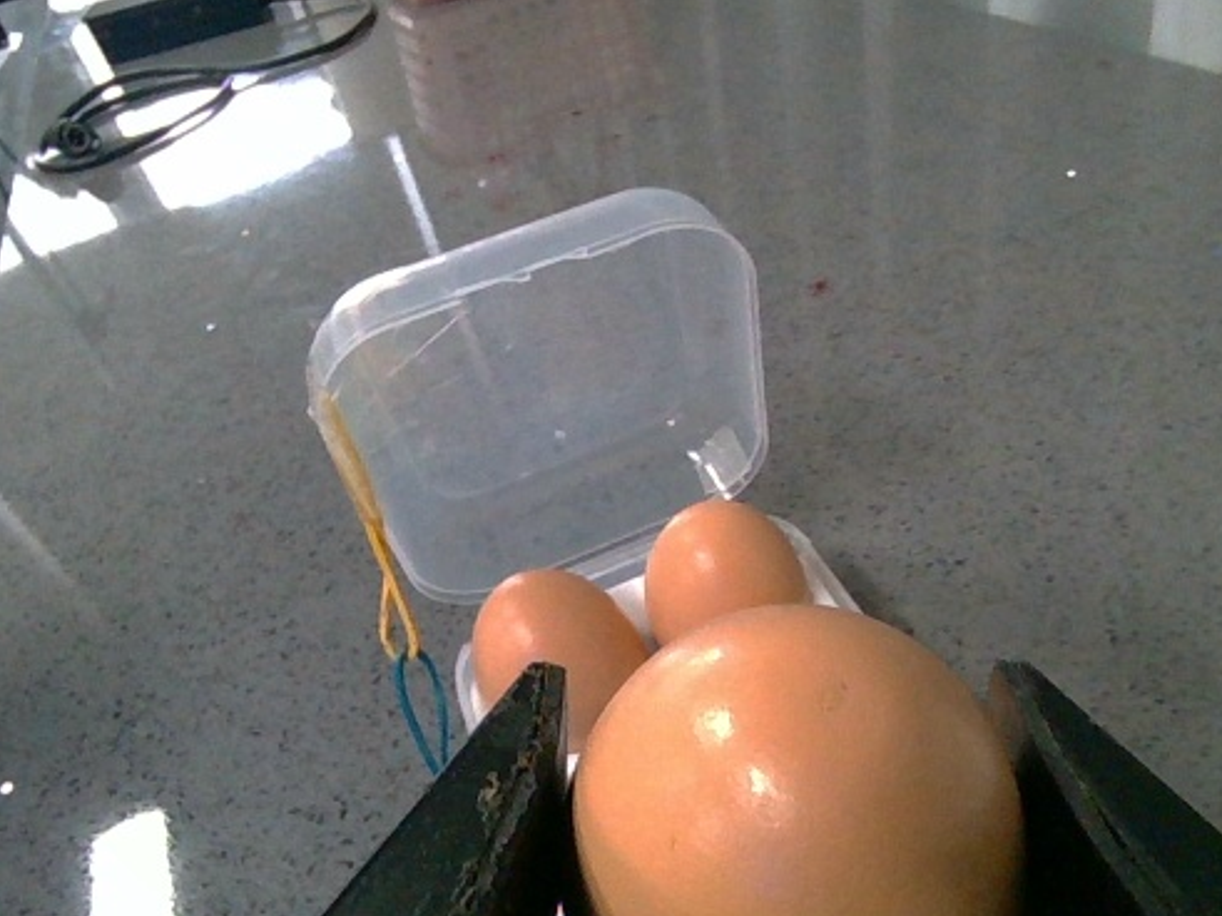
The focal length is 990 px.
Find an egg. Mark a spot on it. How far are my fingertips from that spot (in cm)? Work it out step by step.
Where the fingertips would meet: pixel (753, 698), depth ≈ 10.0 cm
Egg: pixel (800, 817), depth ≈ 7.5 cm
Forward = object depth - fingertip depth = 7.5 - 10.0 = -2.5 cm
Right of the fingertips ≈ 0.2 cm
Down from the fingertips ≈ 0.3 cm
Straight-line distance = sqrt(forward^2 + right^2 + down^2) = sqrt((-2.5)^2 + 0.2^2 + 0.3^2) = 2.5 cm
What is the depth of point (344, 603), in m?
0.335
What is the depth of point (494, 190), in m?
0.585
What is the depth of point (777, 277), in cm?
44.5
